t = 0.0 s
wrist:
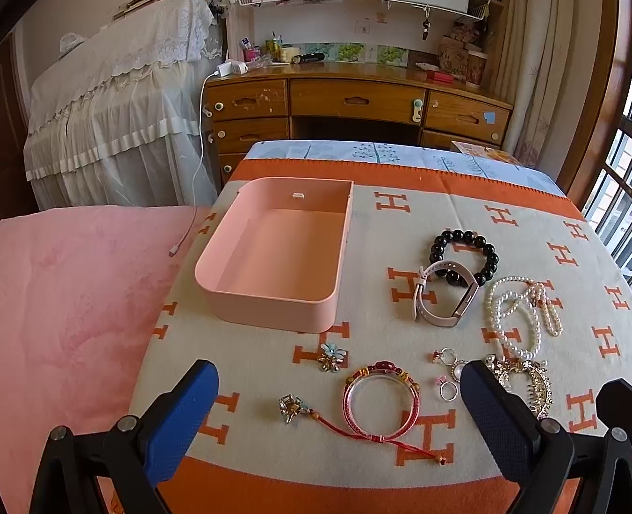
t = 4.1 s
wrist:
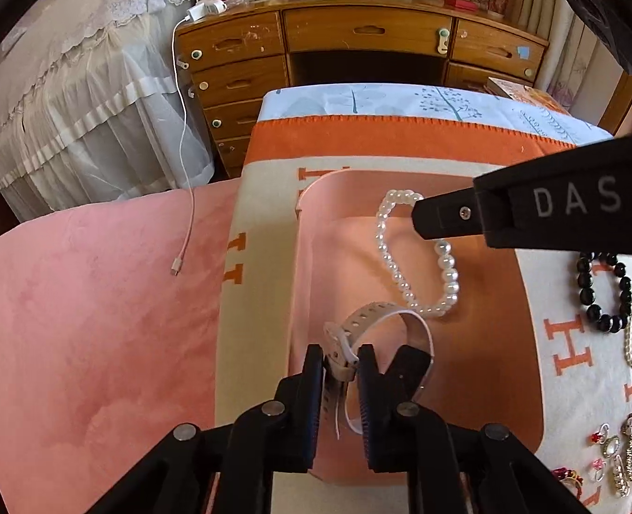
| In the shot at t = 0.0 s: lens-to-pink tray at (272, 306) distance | 22.3cm |
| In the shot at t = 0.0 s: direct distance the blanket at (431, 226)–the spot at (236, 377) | 28.4cm |
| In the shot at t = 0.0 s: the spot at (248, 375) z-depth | 21.8cm |
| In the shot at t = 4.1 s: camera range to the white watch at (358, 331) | 11.6cm |
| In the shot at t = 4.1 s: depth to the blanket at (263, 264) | 20.4cm |
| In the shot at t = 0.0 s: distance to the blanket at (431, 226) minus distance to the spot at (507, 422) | 28.2cm |
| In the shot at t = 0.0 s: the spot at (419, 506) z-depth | 13.4cm |
